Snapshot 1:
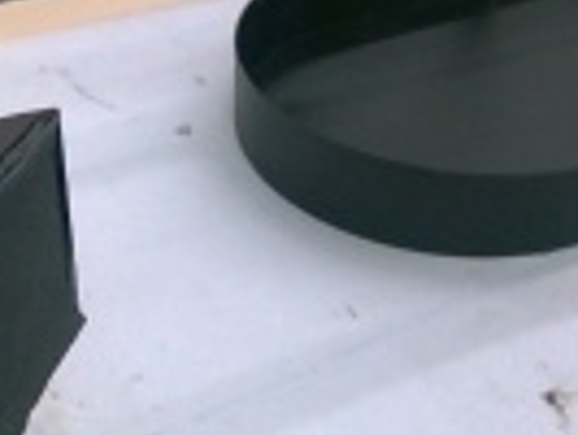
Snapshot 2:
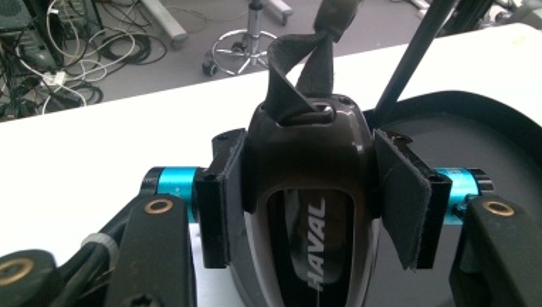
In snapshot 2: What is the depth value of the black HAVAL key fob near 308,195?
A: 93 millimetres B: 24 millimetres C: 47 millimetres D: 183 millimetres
A
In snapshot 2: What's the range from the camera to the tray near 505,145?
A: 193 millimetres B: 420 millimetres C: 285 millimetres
C
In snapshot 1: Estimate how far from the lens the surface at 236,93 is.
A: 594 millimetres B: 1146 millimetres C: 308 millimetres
C
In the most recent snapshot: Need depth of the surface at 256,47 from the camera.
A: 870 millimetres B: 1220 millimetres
B
